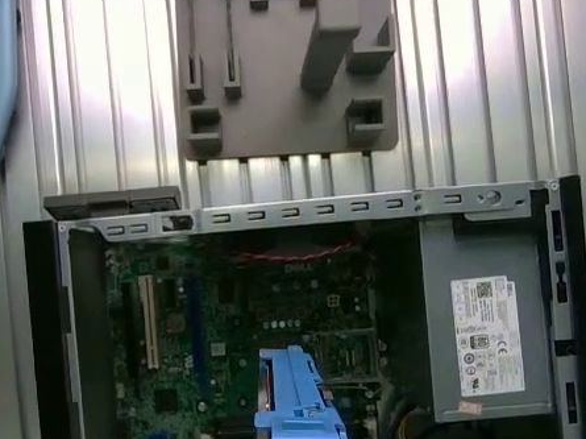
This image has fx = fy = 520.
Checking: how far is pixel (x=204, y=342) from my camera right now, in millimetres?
~473 mm

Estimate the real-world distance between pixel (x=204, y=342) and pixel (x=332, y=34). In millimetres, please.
~282 mm

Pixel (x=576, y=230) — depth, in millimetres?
~349 mm

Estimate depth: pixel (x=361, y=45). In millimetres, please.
~515 mm

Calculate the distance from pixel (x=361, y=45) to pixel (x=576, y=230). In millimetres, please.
~266 mm

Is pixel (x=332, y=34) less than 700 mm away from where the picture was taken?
yes

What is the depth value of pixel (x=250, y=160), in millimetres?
~509 mm

